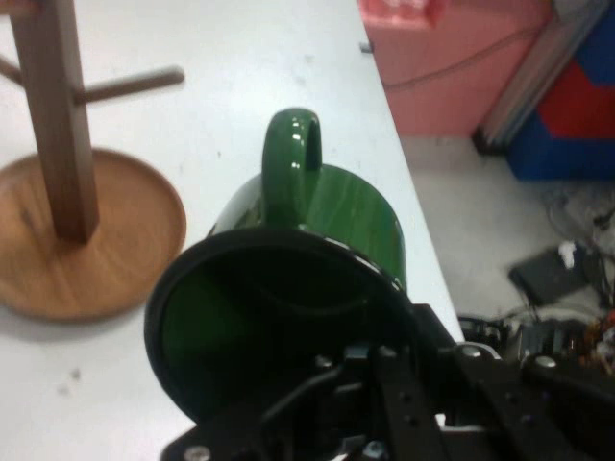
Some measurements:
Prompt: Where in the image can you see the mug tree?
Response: (59, 172)

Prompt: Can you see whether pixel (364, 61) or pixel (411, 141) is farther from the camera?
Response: Probably pixel (411, 141).

